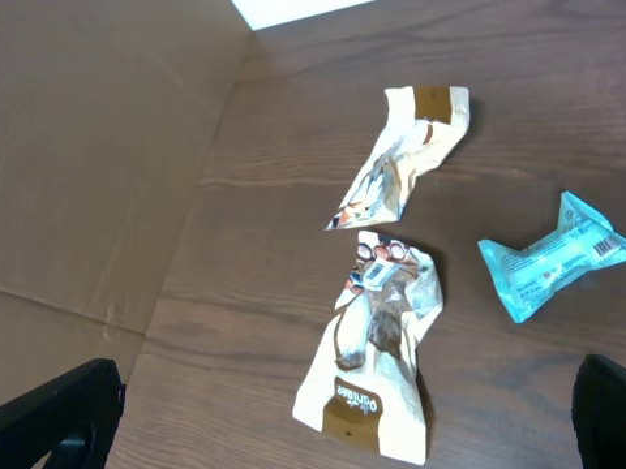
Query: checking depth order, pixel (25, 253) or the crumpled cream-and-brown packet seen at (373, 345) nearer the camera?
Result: the crumpled cream-and-brown packet seen at (373, 345)
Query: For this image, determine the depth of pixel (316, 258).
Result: around 0.546 m
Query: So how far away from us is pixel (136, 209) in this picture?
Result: around 0.615 m
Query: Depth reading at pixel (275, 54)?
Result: around 0.766 m
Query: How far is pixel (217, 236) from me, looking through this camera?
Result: around 0.646 m
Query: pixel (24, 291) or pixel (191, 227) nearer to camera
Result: pixel (24, 291)
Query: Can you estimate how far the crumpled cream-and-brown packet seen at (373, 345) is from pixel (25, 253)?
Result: around 0.408 m
